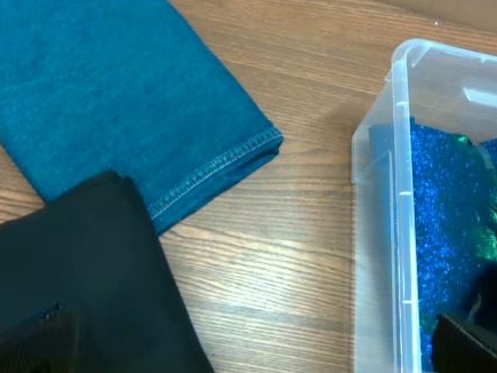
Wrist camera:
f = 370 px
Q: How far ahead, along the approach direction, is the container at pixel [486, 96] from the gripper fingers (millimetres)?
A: About 316 mm along the axis.
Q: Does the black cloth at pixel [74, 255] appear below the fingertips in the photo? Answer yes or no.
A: No.
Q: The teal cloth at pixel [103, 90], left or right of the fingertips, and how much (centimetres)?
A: Maybe 14.5 cm left.
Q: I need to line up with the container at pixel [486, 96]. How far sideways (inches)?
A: 9.5 in right to line up with the container at pixel [486, 96].
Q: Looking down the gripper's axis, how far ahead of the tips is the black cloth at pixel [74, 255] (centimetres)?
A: Looks like 16.1 cm.
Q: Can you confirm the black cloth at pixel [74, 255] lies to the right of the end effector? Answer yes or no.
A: no
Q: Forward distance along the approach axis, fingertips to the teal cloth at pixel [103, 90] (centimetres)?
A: It's 29.3 cm.
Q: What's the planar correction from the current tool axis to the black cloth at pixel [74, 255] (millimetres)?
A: The in-plane displacement from the gripper axis to the black cloth at pixel [74, 255] amounts to 136 mm left and 94 mm down.
